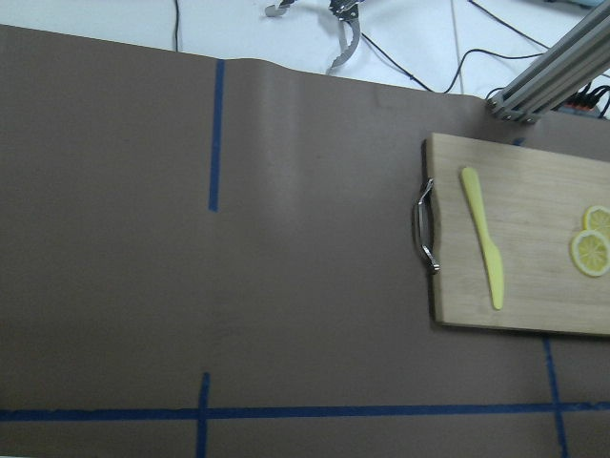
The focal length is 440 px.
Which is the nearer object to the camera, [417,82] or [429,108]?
[429,108]

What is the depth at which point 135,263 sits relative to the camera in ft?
1.48

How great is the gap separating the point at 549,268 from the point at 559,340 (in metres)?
0.09

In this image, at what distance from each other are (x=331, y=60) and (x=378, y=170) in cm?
22.9

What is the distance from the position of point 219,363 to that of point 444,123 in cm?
41.1

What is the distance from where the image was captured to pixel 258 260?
481 millimetres

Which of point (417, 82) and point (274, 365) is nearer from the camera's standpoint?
point (274, 365)

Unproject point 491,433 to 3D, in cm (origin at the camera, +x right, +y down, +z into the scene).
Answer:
(20.4, 22.2, 48.7)

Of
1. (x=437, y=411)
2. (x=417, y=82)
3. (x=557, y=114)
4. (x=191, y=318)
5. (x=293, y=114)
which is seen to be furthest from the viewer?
(x=417, y=82)

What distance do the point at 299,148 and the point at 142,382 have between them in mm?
304

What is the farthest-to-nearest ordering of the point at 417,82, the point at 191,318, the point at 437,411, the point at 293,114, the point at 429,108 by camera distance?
the point at 417,82
the point at 429,108
the point at 293,114
the point at 437,411
the point at 191,318

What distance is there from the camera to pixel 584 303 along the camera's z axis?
21.41 inches

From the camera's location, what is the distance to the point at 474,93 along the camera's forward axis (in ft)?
2.44

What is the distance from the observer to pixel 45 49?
487 millimetres

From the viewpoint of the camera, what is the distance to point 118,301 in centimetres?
43.8

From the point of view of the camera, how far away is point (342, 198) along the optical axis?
0.52 m

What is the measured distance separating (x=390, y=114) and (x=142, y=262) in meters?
0.35

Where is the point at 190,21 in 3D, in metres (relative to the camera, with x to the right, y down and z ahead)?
(-0.162, -0.295, 0.623)

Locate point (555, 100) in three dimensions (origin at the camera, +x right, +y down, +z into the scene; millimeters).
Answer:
(324, -170, 574)

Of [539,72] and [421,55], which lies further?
[421,55]

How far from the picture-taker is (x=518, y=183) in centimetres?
57.0

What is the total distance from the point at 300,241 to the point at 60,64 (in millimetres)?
329

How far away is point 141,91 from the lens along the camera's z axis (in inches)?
19.73
